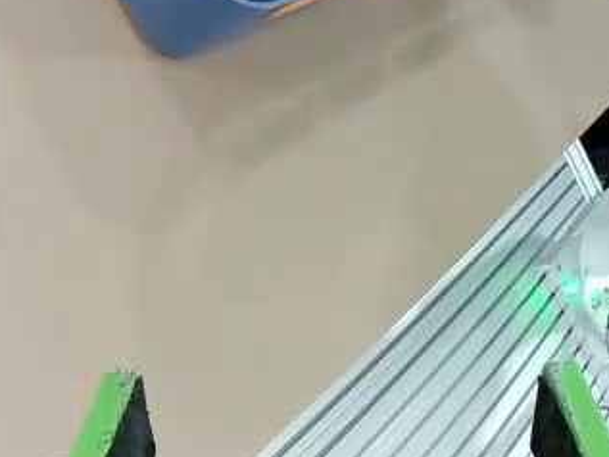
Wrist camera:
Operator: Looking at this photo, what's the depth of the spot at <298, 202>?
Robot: 19.1 inches.
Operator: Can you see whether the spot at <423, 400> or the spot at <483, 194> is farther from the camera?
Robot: The spot at <423, 400>.
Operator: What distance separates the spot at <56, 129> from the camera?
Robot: 15.5 inches.
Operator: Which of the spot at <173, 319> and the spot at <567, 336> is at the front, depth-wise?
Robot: The spot at <173, 319>.
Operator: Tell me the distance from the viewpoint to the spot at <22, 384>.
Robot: 13.8 inches.
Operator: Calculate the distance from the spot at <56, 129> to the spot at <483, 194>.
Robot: 14.8 inches.
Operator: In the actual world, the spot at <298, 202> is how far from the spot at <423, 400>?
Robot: 13.0 inches.
